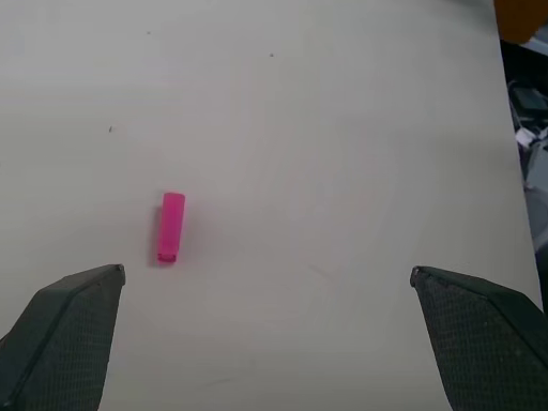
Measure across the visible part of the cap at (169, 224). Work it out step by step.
True size ≈ 3.2 cm
Opposite edges: (164, 265), (174, 193)
Size in the image = sqrt((174 - 164)^2 + (265 - 193)^2) = 73 px
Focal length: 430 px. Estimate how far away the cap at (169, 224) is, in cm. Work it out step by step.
Depth = focal length * true size / size in the image = 430 * 3.2 / 73 = 18.8 cm
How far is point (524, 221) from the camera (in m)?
0.232
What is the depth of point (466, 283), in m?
0.084
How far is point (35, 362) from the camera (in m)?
0.060
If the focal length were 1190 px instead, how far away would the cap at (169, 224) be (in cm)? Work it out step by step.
Depth = focal length * true size / size in the image = 1190 * 3.2 / 73 = 52.2 cm
